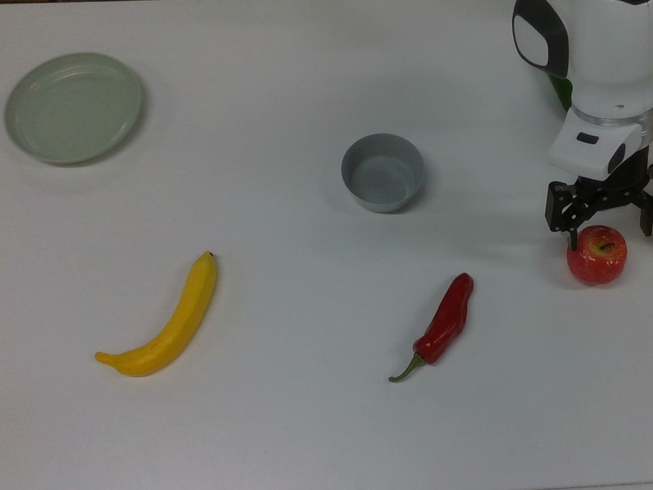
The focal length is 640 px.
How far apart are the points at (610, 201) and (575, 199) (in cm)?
4.3
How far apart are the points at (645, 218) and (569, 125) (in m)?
0.20
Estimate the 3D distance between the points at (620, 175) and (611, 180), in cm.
1.0
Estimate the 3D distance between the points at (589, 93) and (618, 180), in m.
0.12
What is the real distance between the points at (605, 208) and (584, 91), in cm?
17.7
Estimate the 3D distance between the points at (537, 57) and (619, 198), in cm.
20.3
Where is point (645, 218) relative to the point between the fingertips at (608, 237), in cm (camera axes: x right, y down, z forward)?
3.8, -2.4, -2.4
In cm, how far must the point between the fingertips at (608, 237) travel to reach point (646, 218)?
5.3
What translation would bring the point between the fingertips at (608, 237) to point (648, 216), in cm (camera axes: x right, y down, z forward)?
3.8, -2.7, -3.4
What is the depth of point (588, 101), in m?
0.64
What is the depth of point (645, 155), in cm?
69.6
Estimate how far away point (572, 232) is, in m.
0.79
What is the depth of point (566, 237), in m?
0.80
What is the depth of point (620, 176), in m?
0.70
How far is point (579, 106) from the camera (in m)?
0.66
